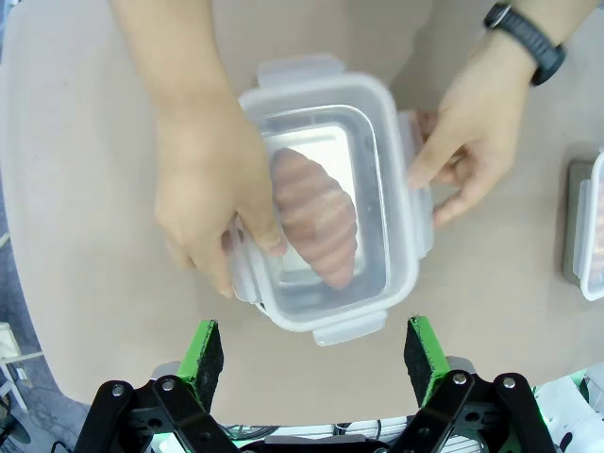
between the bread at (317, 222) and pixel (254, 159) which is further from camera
the bread at (317, 222)
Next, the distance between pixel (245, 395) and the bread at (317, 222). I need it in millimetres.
267 millimetres
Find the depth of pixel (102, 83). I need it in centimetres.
30.3 centimetres
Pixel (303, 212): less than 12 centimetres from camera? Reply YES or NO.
NO
